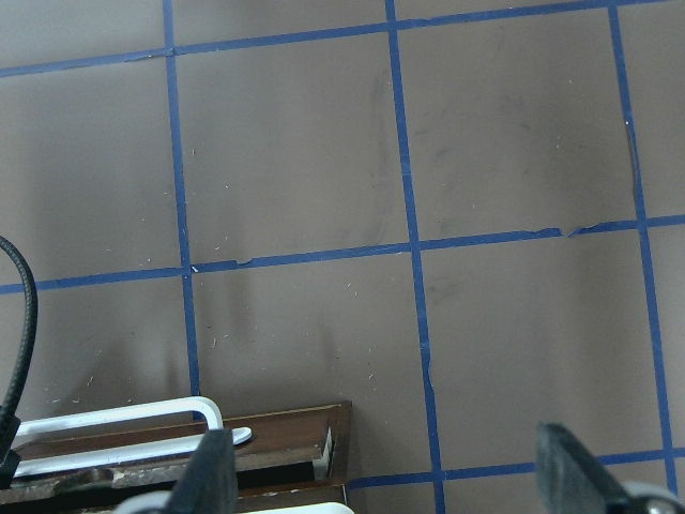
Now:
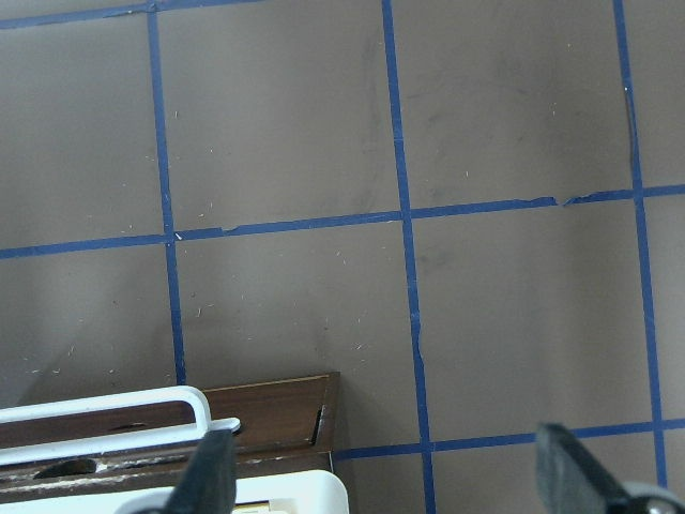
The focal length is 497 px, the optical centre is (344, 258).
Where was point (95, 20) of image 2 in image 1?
[116, 64]
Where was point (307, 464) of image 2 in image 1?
[322, 496]
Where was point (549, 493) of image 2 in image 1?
on the gripper
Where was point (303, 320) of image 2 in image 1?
[315, 350]
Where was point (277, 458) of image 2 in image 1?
[293, 491]
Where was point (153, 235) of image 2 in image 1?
[170, 268]
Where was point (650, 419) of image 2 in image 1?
[660, 447]
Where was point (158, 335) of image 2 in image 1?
[175, 366]
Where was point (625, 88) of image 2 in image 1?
[626, 122]
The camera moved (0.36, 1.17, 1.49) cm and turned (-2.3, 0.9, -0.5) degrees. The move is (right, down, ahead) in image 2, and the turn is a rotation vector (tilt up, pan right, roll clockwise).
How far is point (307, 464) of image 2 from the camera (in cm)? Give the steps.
Match in image 1: (322, 496)
Lens distortion: small
Corrected for the turn = (322, 496) rotated by (2.3, -0.9, 0.5) degrees = (313, 472)
Shift in y = 472 - 464 = 8 px, too small to triangulate
Estimated depth ~ 29.8 cm
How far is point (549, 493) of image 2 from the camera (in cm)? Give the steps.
Match in image 1: it moves with the camera, so can't triangulate
Estimated depth ~ 13.4 cm
